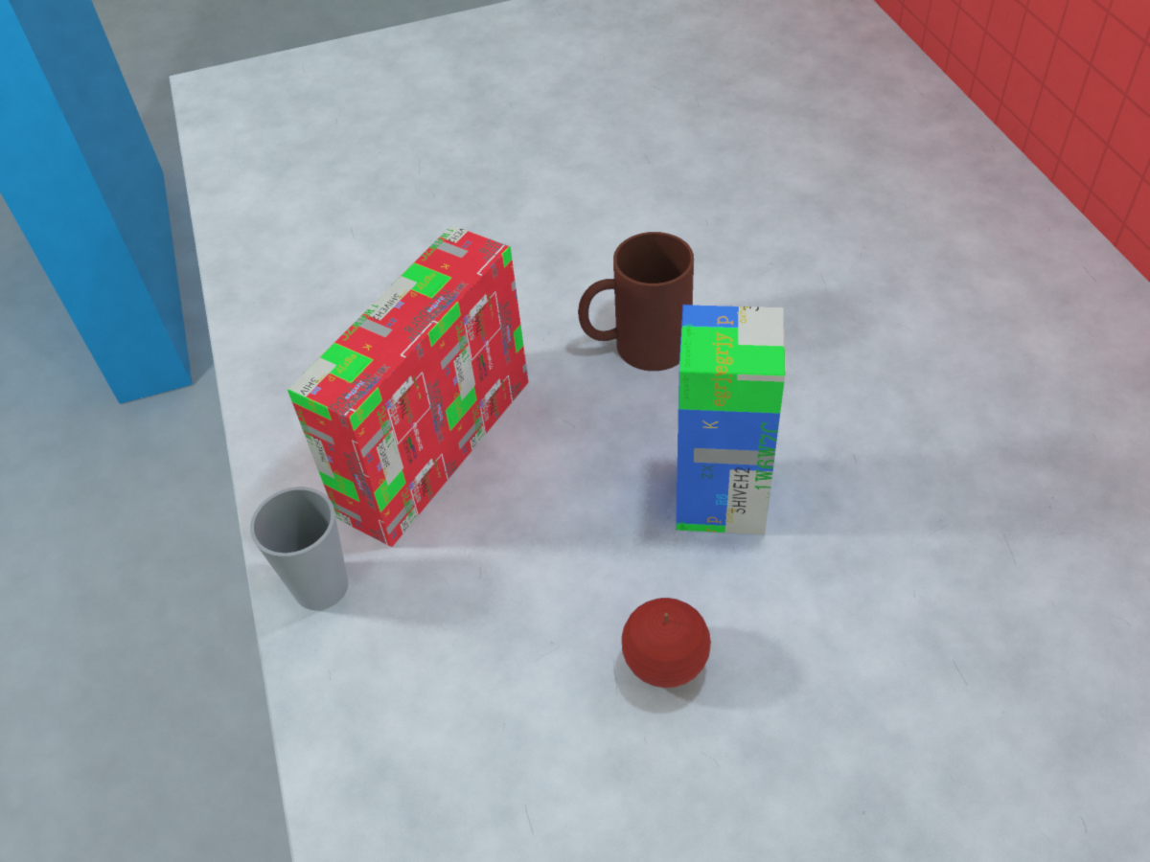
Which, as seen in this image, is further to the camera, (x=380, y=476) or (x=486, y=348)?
(x=486, y=348)

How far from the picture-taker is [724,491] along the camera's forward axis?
90.8 centimetres

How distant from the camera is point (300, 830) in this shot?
81.0 centimetres

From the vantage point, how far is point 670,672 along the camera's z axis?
826mm

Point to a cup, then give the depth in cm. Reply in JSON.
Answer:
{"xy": [296, 531], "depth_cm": 91.8}

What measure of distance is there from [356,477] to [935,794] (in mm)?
495

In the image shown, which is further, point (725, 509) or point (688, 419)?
point (725, 509)

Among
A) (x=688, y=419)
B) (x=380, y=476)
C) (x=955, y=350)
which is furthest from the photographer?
(x=955, y=350)

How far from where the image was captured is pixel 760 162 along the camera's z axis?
127.1cm

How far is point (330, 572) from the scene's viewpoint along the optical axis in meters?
0.892

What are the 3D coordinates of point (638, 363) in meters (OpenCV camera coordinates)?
(0.061, -0.065, 1.073)

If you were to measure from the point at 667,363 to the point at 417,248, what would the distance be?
1.057ft

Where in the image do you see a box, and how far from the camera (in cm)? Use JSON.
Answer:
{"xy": [415, 383], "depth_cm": 89.4}

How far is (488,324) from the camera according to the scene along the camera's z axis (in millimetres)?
962

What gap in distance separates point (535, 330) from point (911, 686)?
0.495m

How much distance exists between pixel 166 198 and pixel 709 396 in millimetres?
1998

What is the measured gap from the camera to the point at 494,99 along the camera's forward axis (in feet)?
4.531

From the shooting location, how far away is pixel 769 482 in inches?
35.13

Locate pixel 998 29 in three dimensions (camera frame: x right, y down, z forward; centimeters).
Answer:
(46.6, -44.3, 123.7)
